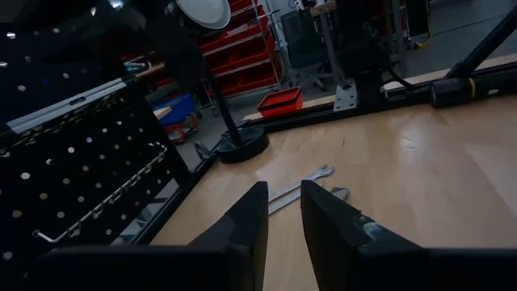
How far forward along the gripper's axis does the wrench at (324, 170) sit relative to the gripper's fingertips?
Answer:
11.9 in
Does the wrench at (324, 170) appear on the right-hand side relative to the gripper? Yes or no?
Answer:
yes
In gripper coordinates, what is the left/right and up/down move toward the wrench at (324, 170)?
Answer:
right 3.8 in, down 5.1 in
